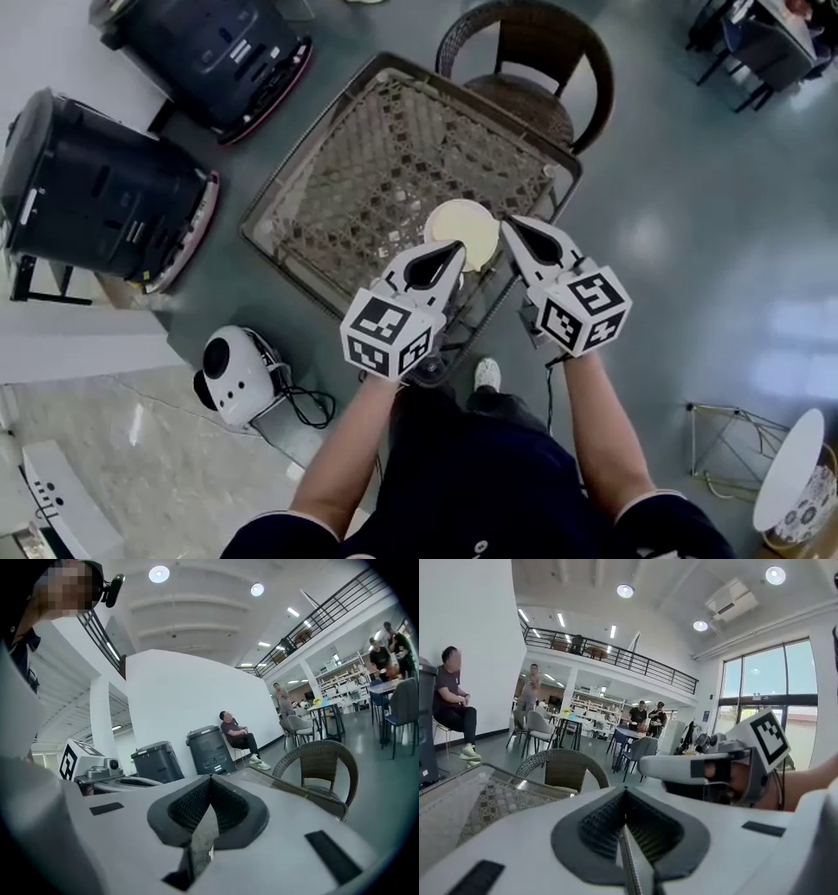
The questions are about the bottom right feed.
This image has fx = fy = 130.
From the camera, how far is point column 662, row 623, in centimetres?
It's about 483.7 centimetres away.
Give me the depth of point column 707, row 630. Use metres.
I'd say 4.515 metres.
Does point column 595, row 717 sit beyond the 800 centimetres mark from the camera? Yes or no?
No
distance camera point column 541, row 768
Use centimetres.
Maybe 171.1 centimetres.
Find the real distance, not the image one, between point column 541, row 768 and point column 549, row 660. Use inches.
Best guess: 162.5 inches.
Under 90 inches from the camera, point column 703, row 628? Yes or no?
No
